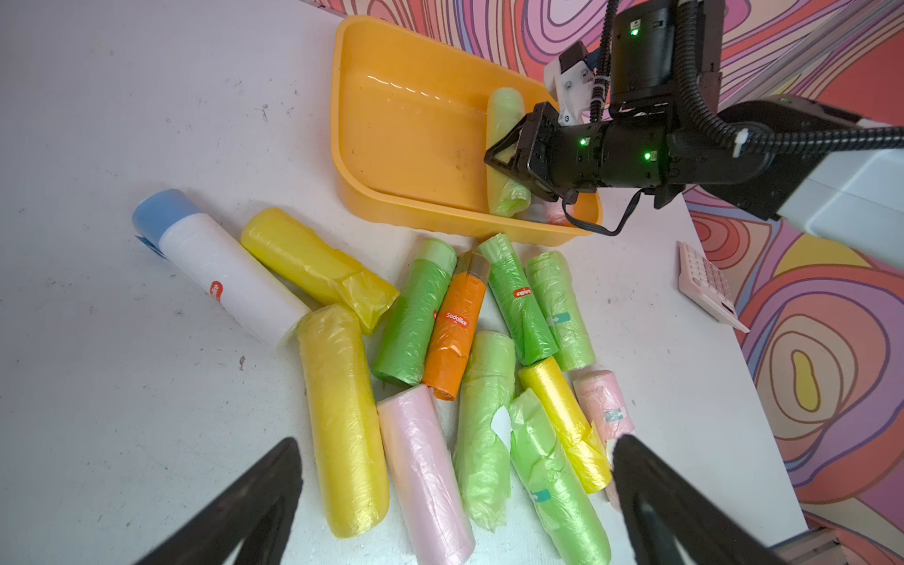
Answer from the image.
A curtain drawn across the picture starting from the right side would cover which first, the green roll at (x=566, y=512) or the pink roll at (x=419, y=457)?
the green roll
Listing the yellow roll at (x=350, y=457) and the green roll at (x=566, y=512) by position from left to right, someone accidentally reversed the order. Which ended up first, the yellow roll at (x=350, y=457) or the green roll at (x=566, y=512)?
the green roll
